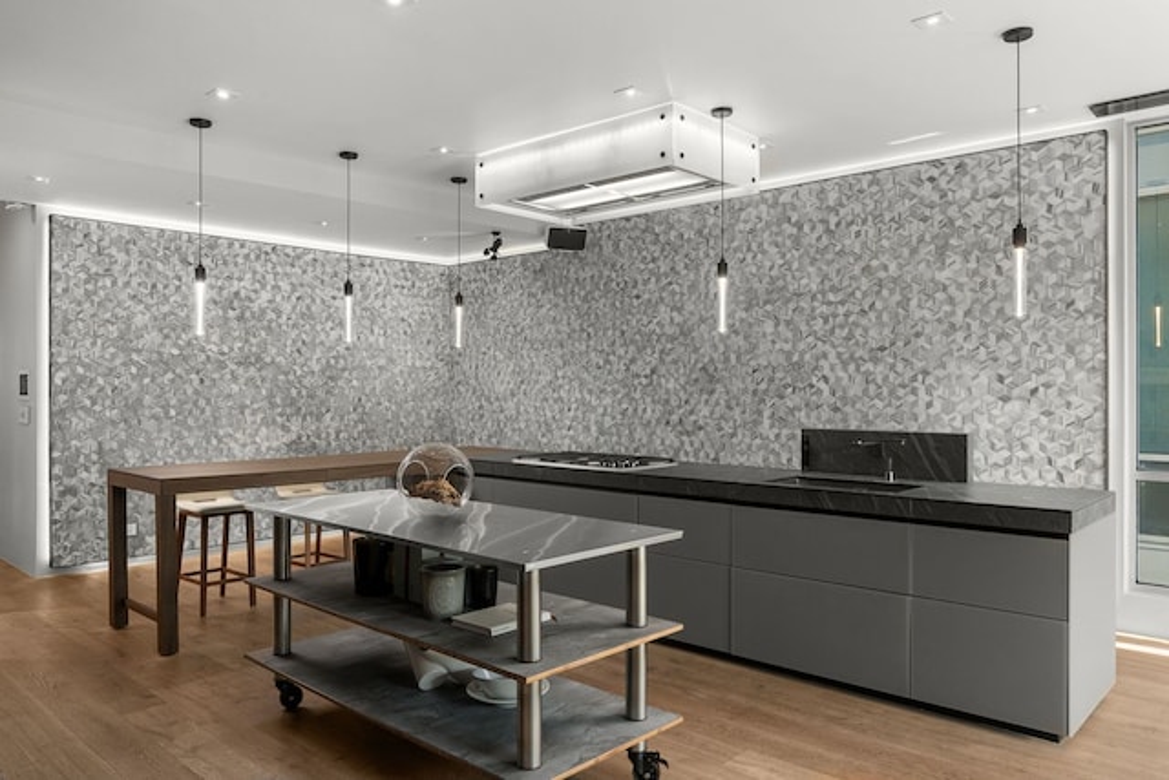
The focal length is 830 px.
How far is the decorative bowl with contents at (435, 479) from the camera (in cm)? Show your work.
Opposite edges: (396, 478), (474, 478)
Physical span: about 30.6 cm
Span in pixels = 474 - 396 = 78 px
Distance = focal length * physical span / span in pixels = 830 * 30.6 / 78 = 325.6 cm
